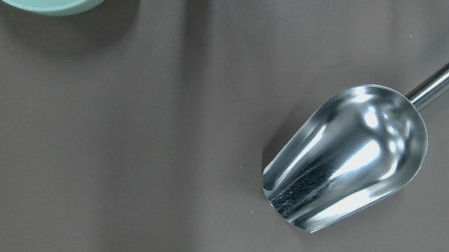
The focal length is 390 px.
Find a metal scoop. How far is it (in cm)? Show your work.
Location: (359, 148)
Edge pixels: (370, 85), (417, 172)
Apparent size = √((417 − 370)² + (172 − 85)²) = 99 px
Real size ≈ 8.3 cm
Distance = focal length × real size / apparent size = 390 × 8.3 / 99 = 32.7 cm
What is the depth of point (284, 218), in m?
0.361
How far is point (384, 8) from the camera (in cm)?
37.7
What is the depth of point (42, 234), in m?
0.364
